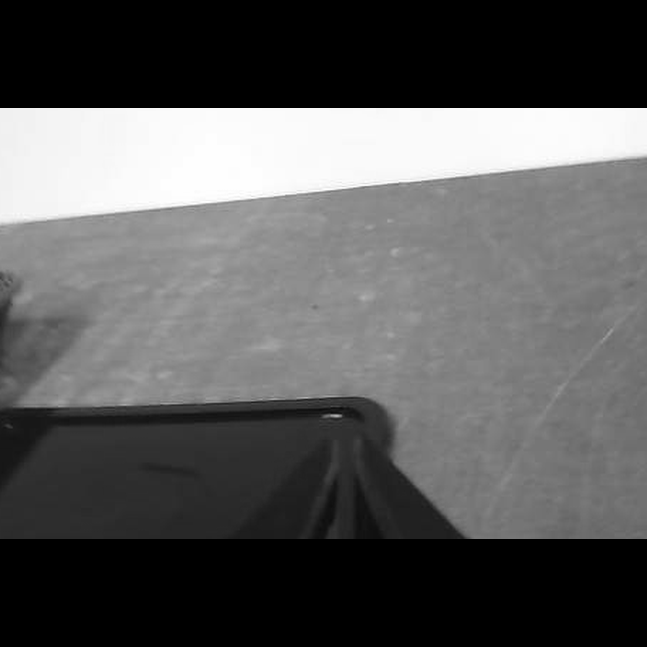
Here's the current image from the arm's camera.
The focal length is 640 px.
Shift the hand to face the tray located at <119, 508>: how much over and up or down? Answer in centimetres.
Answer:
Left by 11.2 centimetres and down by 14.2 centimetres
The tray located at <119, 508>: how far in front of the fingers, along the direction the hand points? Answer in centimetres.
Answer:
16.0 centimetres
